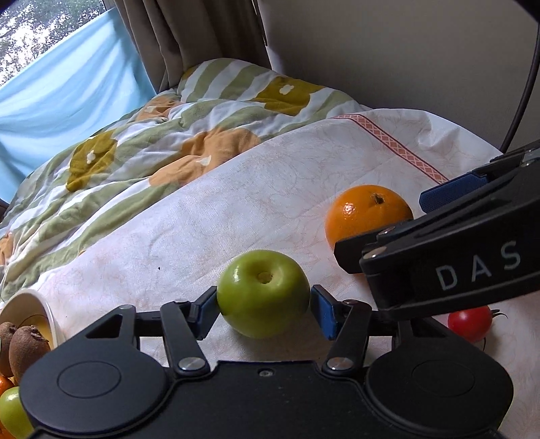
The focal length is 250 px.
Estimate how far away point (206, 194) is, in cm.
24.4
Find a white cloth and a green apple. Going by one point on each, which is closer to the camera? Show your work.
White cloth: at (236, 203), depth ≈ 22.9 cm
Green apple: at (263, 290), depth ≈ 12.4 cm
Comparison: 12.4 < 22.9
Closer to the camera: green apple
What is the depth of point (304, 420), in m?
0.041
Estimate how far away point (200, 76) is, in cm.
83.8
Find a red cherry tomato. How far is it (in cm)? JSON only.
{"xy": [470, 323], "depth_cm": 10.7}
